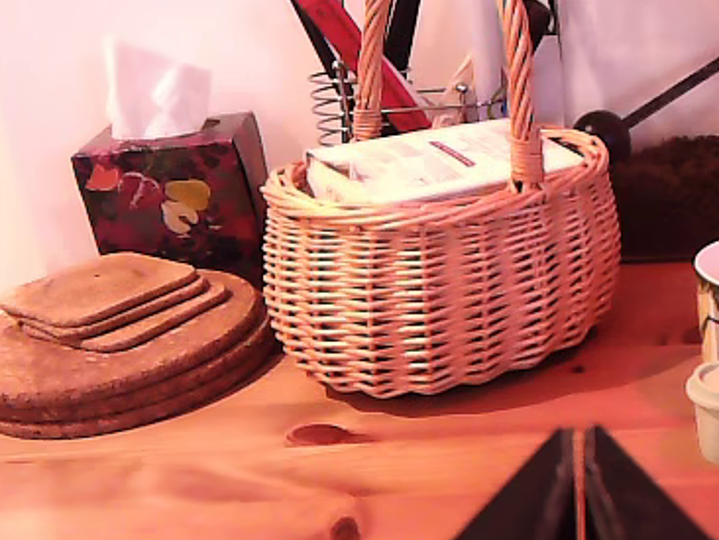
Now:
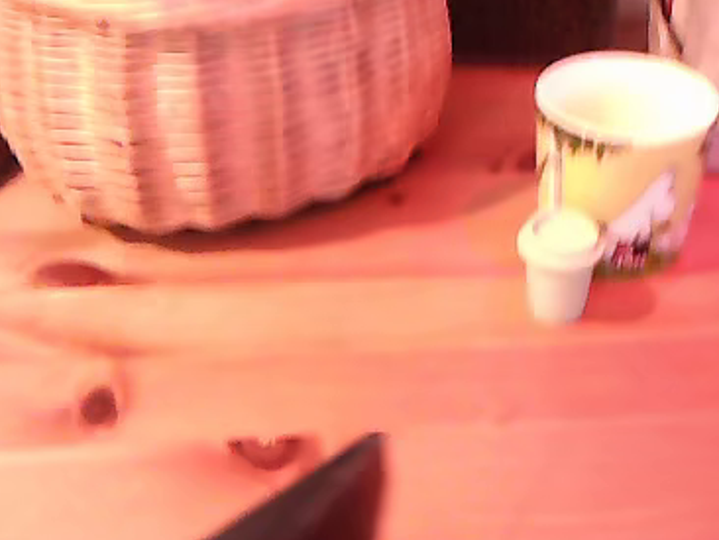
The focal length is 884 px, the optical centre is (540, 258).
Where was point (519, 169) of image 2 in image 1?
[683, 342]
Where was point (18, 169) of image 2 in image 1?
[279, 357]
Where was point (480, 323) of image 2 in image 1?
[657, 465]
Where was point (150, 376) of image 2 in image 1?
[384, 509]
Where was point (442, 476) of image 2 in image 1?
out of view
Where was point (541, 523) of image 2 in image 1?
out of view
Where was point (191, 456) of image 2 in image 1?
out of view
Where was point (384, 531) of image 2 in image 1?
out of view
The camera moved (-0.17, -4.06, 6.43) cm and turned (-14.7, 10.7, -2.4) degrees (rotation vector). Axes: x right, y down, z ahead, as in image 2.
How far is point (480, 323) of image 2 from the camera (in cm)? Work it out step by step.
In image 1: (657, 465)
Lens distortion: small
Corrected for the turn = (657, 465) rotated by (14.7, -10.7, 2.4) degrees = (486, 235)
Parallax in y = 235 - 323 = -88 px
Pixels from centre = 235 - 258 = -23 px
Depth = (focal length * move down - pixels from centre * move ahead) / parallax = (884 * (-4.06) - (-23) * 6.43) / (-88) = (-3589.04 - (-147.89)) / (-88) = -3441.15 / (-88) = 39.1 cm
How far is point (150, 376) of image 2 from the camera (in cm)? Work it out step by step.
In image 1: (384, 509)
Lens distortion: small
Corrected for the turn = (384, 509) rotated by (14.7, -10.7, 2.4) degrees = (209, 272)
Parallax in y = 272 - 376 = -104 px
Pixels from centre = 272 - 258 = 14 px
Depth = (focal length * move down - pixels from centre * move ahead) / parallax = (884 * (-4.06) - 14 * 6.43) / (-104) = (-3589.04 - 90.02) / (-104) = -3679.06 / (-104) = 35.4 cm
